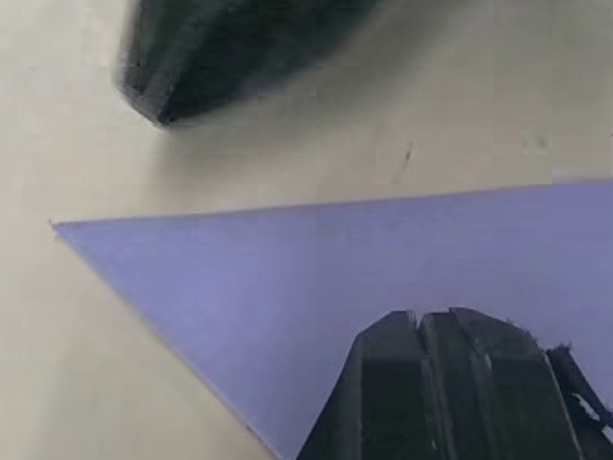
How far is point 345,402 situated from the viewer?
0.225ft

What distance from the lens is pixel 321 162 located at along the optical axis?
0.12m

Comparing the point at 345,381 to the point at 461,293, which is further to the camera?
the point at 461,293

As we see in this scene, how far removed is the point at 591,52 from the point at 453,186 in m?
0.04

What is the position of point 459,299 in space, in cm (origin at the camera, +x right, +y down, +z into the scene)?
(2.2, 1.0, 10.1)

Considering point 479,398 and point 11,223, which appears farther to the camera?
point 11,223

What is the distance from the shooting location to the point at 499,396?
66mm

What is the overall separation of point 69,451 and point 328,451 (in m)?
0.04

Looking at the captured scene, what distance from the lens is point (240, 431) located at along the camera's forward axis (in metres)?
0.09

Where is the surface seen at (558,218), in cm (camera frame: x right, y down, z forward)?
(3.9, -0.2, 10.8)

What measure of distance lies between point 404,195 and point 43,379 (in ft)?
0.19

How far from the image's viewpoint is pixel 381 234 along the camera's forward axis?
0.11m

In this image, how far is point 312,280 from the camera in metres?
0.10

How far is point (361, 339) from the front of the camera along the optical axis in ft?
0.26

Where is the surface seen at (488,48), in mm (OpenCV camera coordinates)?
(32, -32, 127)

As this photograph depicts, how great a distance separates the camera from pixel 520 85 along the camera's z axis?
12.3 centimetres

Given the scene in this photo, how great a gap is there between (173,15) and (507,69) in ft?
0.19

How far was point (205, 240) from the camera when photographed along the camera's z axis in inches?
4.41

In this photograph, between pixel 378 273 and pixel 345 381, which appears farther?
pixel 378 273
